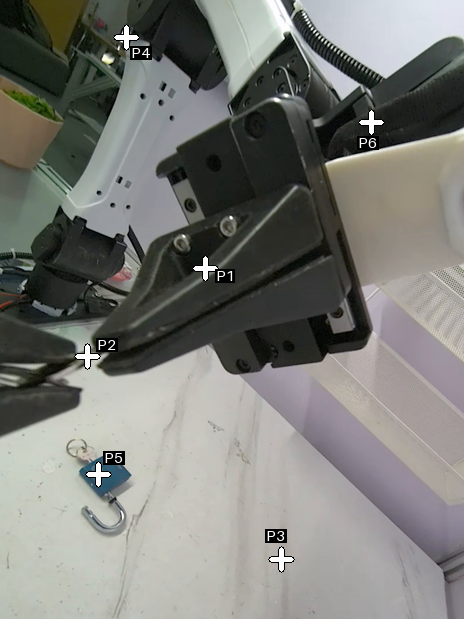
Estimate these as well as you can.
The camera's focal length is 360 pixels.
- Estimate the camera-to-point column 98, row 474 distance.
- The depth is 353 millimetres.
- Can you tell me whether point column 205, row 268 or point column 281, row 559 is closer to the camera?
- Pretty sure it's point column 205, row 268.
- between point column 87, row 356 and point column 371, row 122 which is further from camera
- It's point column 371, row 122.
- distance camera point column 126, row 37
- The camera is 451 millimetres from point column 126, row 37.
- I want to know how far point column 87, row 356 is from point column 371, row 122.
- Just about 180 millimetres.
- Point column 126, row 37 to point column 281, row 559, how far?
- They're about 624 millimetres apart.
